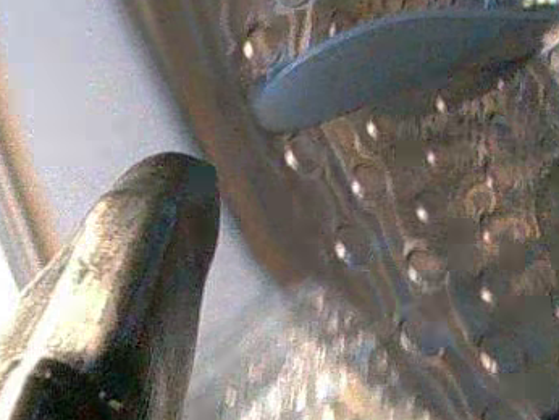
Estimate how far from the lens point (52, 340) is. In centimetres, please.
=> Point (52, 340) sits about 5.9 centimetres away.
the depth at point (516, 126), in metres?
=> It's 0.457 metres away.
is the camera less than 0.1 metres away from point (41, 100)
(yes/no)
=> no
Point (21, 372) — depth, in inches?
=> About 2.3 inches.
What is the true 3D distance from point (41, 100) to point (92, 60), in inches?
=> That's roughly 0.9 inches.
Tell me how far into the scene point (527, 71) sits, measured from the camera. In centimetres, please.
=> Close to 48.6 centimetres.
